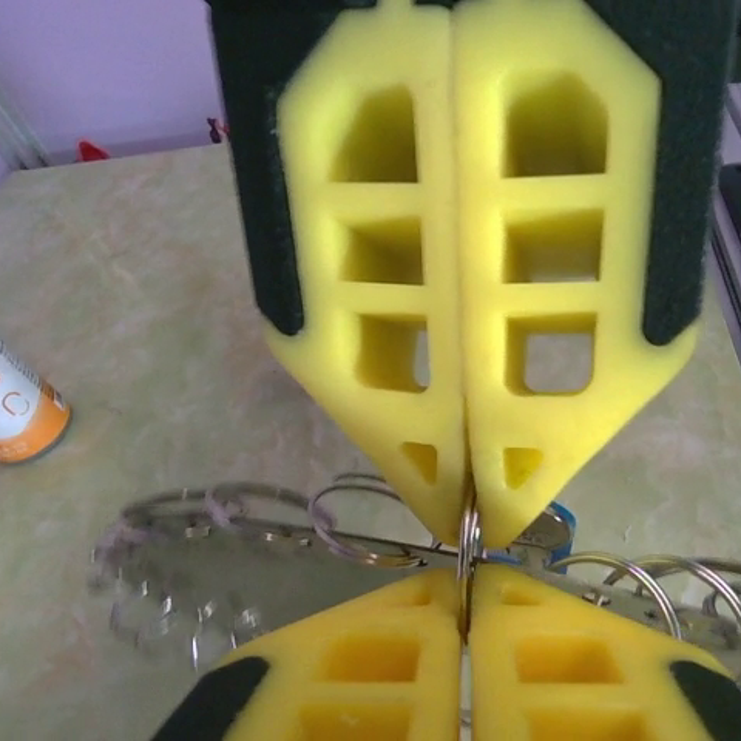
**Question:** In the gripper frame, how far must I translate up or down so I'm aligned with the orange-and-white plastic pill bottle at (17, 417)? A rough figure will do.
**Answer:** 5 inches down

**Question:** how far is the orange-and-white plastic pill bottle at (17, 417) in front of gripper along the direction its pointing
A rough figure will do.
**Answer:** around 9 inches

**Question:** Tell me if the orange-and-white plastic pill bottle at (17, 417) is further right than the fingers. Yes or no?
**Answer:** no

